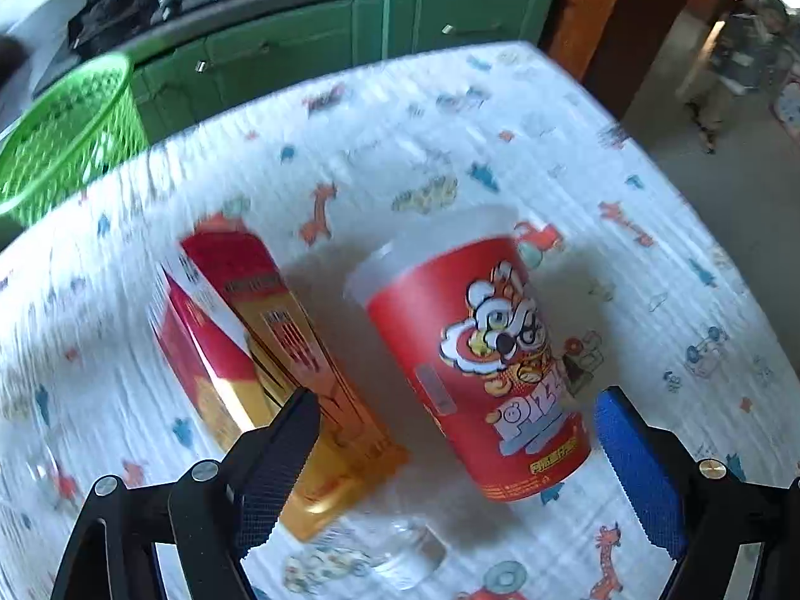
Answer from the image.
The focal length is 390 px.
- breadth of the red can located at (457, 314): 0.060 metres
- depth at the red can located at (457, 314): 0.147 metres
